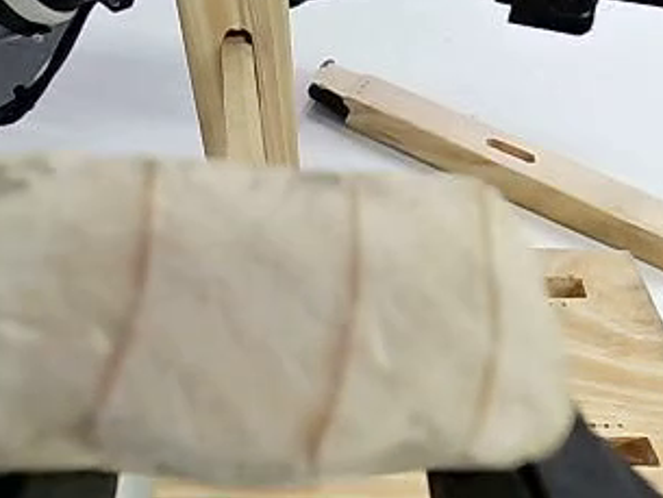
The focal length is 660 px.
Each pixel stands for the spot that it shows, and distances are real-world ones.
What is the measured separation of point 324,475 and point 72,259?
0.096ft

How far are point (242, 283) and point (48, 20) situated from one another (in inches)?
11.27

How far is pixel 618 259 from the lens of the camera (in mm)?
302

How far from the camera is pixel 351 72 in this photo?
410 millimetres

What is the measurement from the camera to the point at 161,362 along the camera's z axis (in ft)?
0.182

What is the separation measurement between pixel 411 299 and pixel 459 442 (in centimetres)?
1.4

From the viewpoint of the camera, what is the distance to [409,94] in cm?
40.0

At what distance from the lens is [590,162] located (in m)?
0.402

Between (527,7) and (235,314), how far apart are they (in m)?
0.225

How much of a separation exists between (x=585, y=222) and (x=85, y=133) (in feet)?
0.927

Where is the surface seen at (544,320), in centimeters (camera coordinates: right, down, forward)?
(2.0, 0.7, 6.4)

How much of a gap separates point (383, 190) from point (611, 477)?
3.5 cm

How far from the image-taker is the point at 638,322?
279 millimetres

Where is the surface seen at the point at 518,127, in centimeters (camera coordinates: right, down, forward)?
(11.4, -7.4, 41.8)

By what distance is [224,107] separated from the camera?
169mm

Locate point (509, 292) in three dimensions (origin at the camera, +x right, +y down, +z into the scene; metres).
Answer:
(0.016, 0.004, 0.061)

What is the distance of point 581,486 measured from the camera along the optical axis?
6.2 centimetres

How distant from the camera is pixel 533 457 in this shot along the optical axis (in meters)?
0.064
